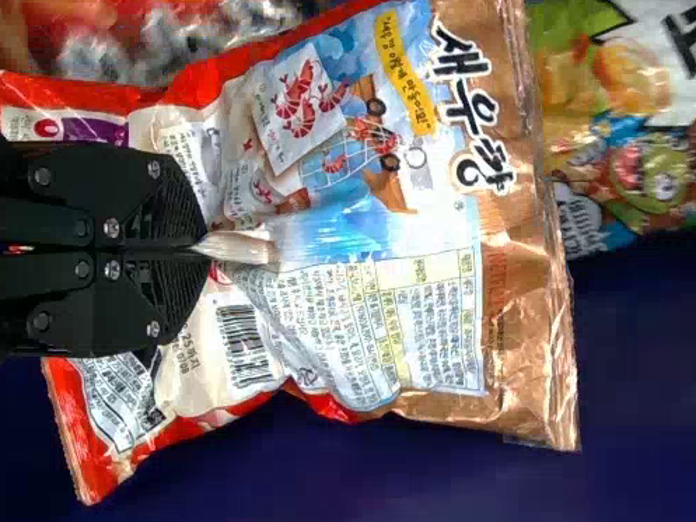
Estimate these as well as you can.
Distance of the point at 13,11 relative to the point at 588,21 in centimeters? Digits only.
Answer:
26.8
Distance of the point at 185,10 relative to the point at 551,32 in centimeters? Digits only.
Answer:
17.8
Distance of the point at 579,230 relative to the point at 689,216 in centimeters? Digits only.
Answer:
5.9
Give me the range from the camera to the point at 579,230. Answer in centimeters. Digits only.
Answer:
27.9
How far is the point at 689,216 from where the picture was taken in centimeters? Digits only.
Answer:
27.3
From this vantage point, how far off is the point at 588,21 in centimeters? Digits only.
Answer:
26.4
